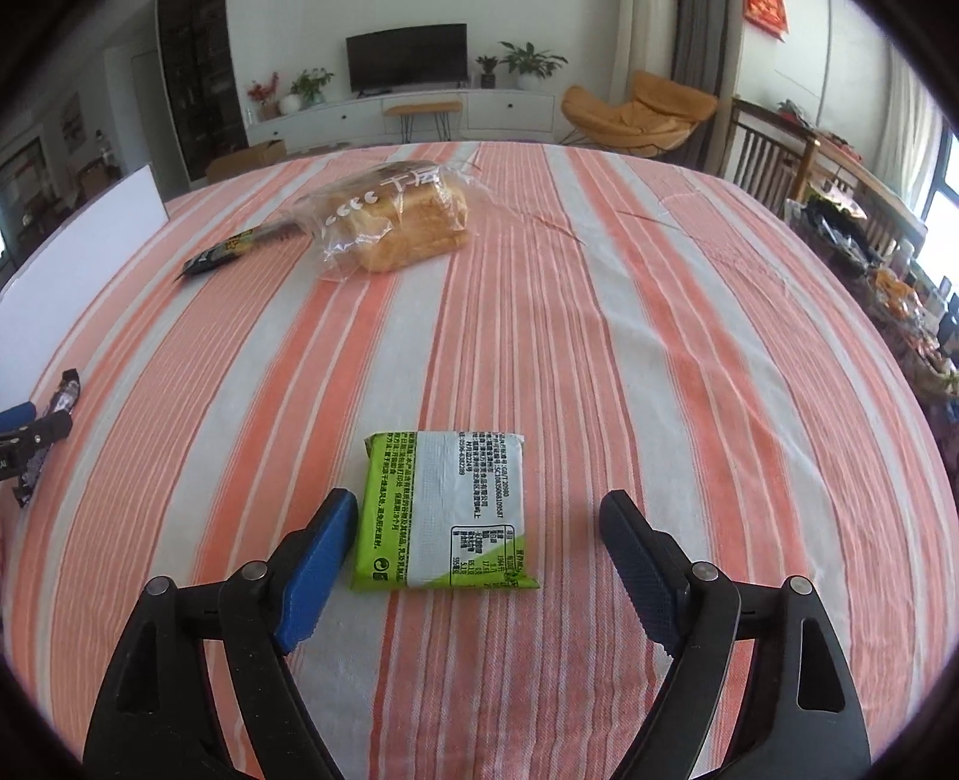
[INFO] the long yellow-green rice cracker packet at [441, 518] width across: 0.050 metres.
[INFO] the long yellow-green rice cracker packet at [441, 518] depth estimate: 0.109 metres.
